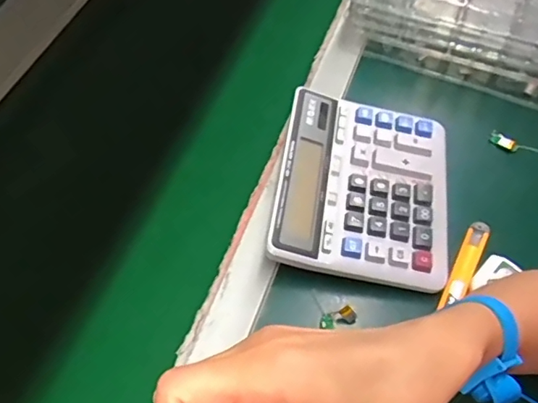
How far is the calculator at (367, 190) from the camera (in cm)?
48.1
